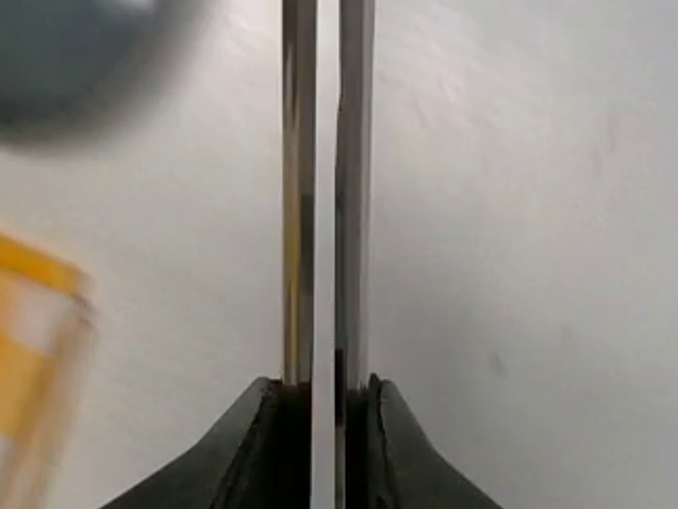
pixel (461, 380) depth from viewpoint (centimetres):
23
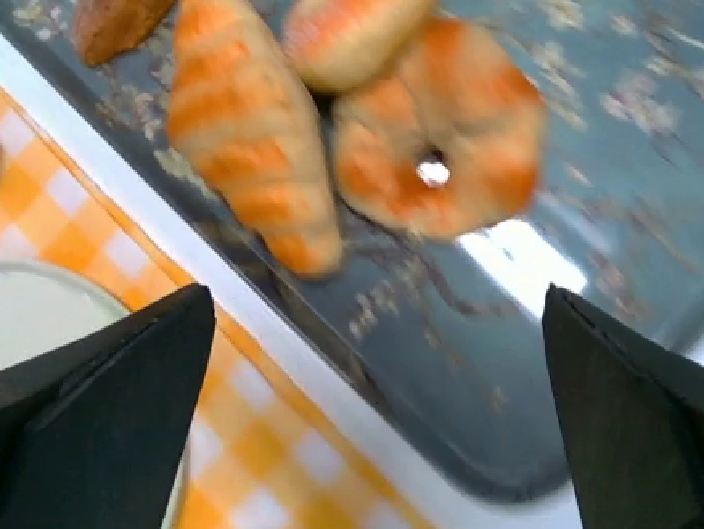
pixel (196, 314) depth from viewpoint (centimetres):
14
